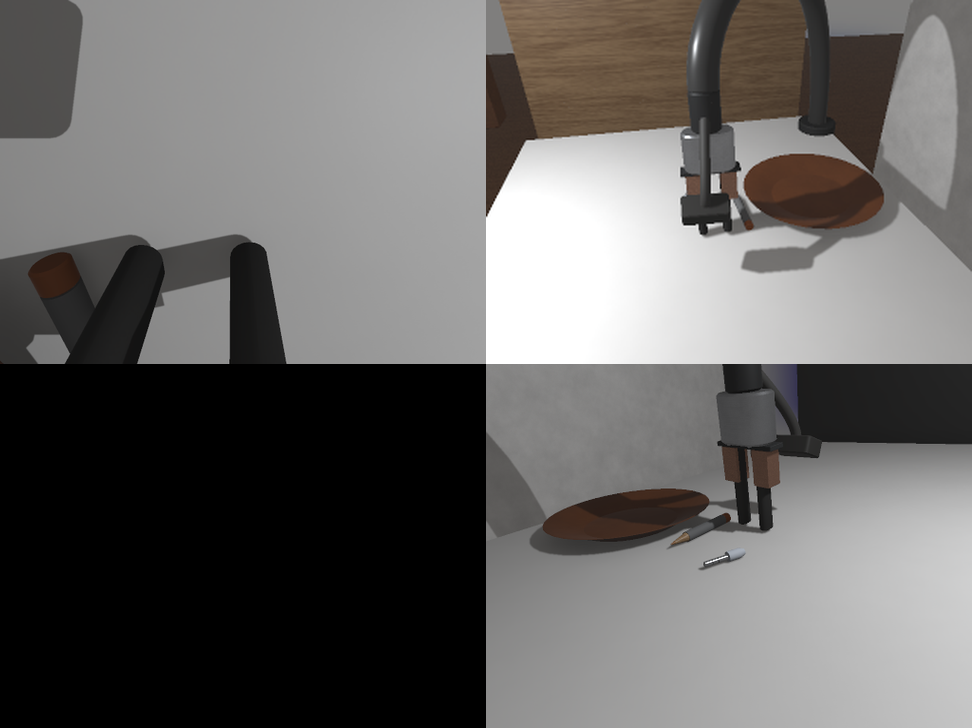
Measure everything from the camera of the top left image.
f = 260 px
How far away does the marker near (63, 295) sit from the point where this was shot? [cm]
9.6 cm
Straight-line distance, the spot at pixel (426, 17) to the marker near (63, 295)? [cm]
15.1 cm
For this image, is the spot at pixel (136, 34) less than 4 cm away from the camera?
Nope
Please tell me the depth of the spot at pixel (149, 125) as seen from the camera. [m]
0.085 m
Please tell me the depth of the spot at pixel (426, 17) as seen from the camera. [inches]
2.9 in
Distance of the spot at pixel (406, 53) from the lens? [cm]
7.7 cm
